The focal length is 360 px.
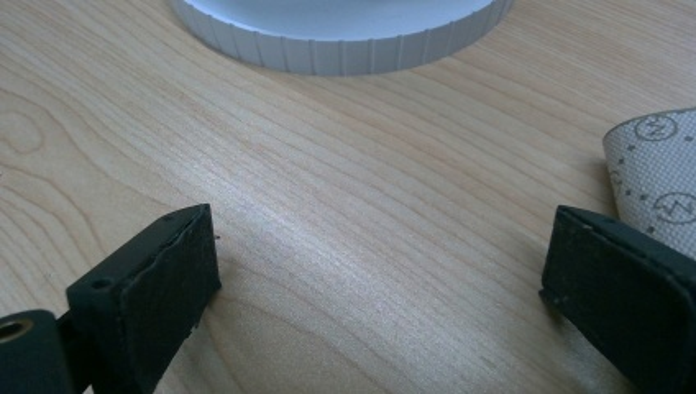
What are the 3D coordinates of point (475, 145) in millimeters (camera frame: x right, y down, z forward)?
(42, -17, 117)

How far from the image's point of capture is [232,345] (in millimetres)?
89

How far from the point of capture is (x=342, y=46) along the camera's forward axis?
121mm

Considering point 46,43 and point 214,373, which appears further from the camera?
point 46,43

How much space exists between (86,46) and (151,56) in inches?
1.14

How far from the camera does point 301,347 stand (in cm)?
8.9

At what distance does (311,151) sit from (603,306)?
3.37 inches

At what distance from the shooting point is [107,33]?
0.14 metres

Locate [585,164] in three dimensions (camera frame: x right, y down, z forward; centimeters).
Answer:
(7.6, -1.0, 11.3)

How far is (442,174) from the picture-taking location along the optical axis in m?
0.11

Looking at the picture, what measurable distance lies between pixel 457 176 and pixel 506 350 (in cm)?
5.1

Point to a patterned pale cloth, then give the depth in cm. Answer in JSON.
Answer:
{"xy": [655, 173], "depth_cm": 8.9}

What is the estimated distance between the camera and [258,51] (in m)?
0.13

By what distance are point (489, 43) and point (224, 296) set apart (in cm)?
13.2

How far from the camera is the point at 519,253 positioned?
100 mm

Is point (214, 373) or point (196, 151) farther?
point (196, 151)

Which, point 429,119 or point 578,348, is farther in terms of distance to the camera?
point 429,119

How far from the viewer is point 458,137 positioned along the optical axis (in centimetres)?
11.9
